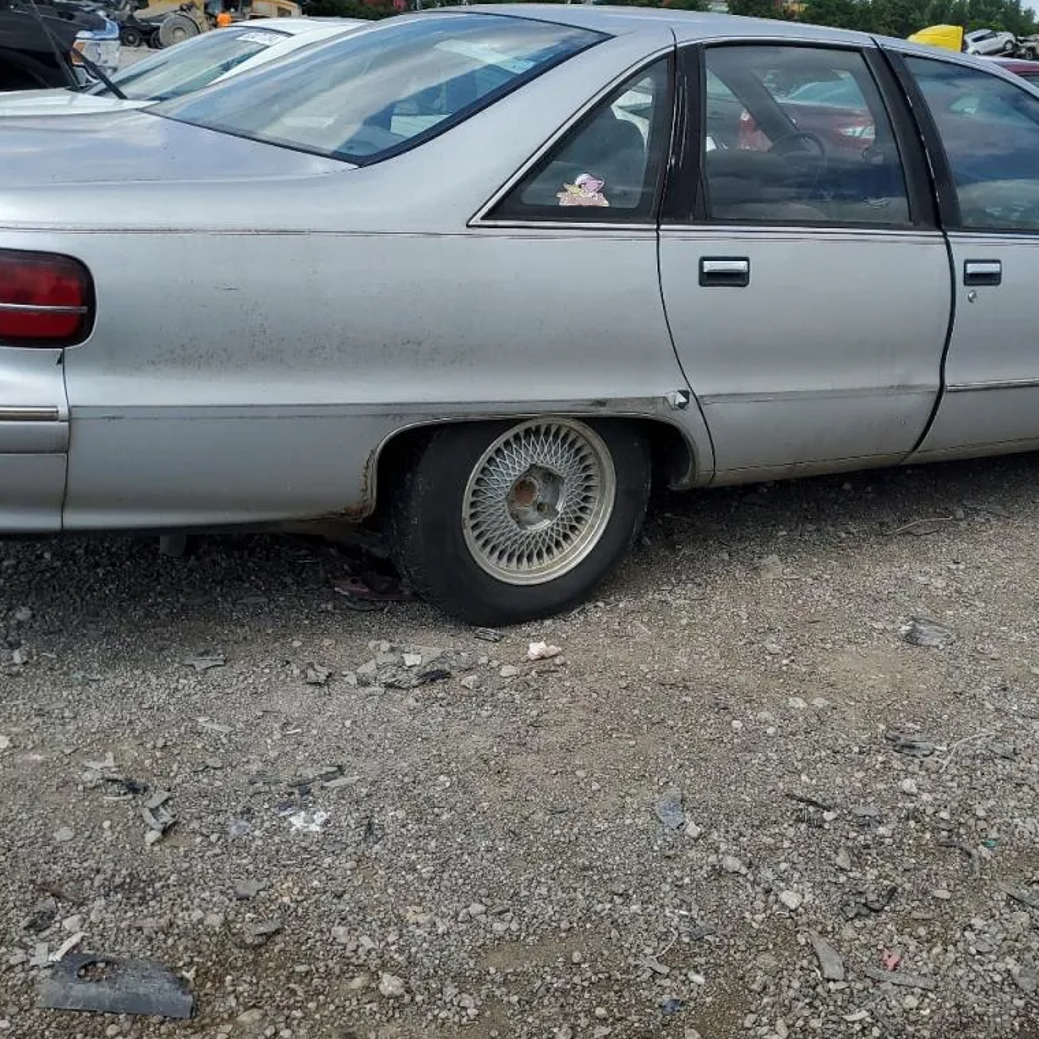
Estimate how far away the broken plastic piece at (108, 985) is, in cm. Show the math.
Edge pixels: (40, 986), (194, 999)
Real span: about 25.6 cm
Apparent span = sqrt((194 - 40)^2 + (999 - 986)^2) = 155 px
Focal length: about 1470 px
Depth = focal length * real span / apparent span = 1470 * 25.6 / 155 = 242.8 cm
